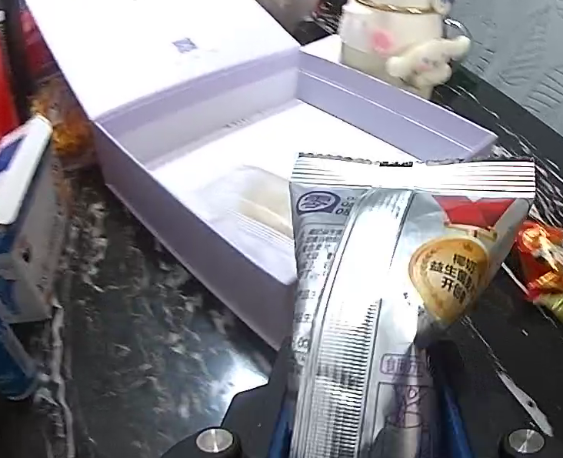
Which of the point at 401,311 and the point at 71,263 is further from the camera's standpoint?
the point at 71,263

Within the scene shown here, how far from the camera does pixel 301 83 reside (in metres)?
0.464

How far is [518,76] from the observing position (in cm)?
57.8

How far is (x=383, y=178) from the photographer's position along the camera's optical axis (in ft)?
0.406

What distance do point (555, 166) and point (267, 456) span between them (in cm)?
43.2

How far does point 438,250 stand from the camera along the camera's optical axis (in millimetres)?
96

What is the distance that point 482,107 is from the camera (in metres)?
0.489

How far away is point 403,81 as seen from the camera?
395 millimetres

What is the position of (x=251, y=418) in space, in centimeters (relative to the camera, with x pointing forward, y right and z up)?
(9.0, -0.7, -3.8)

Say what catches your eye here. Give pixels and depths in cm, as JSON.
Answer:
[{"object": "silver foil snack packet", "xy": [389, 322], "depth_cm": 9.1}, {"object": "open lilac box", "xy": [289, 138], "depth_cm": 42.0}, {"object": "dark marbled table", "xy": [151, 346], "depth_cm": 26.0}]

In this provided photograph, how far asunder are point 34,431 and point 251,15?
414 millimetres

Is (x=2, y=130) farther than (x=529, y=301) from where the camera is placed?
Yes

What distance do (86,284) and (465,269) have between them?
0.264 meters

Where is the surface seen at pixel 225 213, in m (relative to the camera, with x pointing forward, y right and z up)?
(0.341, -0.041, 0.011)

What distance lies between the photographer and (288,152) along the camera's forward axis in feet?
1.321

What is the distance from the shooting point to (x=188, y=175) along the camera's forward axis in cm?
37.7

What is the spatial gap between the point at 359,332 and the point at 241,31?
406 millimetres
